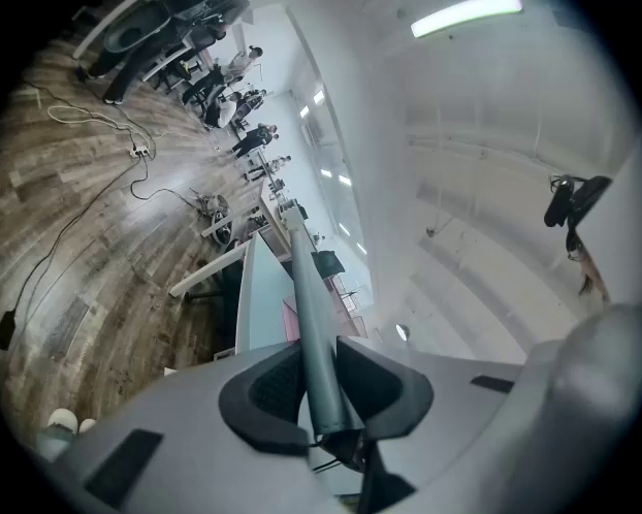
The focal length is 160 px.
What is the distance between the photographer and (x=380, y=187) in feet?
9.201

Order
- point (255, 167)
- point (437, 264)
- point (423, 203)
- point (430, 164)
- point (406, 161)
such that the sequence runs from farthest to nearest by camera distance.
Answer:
point (255, 167), point (437, 264), point (423, 203), point (406, 161), point (430, 164)

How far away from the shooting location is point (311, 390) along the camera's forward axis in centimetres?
7.4

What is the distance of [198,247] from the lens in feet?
4.059

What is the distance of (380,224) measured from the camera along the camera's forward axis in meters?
3.358

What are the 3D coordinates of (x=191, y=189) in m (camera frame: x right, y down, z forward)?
(-1.462, -0.774, 1.393)

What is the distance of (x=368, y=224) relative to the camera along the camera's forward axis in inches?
130.87

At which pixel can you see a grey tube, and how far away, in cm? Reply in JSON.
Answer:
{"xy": [315, 332], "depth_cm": 9.8}

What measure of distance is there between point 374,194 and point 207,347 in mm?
3311

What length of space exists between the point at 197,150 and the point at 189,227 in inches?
62.97

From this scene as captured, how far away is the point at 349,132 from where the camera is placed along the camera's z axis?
2.114 m

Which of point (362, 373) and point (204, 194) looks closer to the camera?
point (362, 373)

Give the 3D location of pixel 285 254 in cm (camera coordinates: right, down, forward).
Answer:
(-41.7, -3.0, 180.7)

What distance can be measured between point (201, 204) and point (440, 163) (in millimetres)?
3403

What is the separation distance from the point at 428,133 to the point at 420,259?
3.067 meters

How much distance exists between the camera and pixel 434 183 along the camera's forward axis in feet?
7.602

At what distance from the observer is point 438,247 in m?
3.110

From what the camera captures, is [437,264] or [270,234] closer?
[270,234]
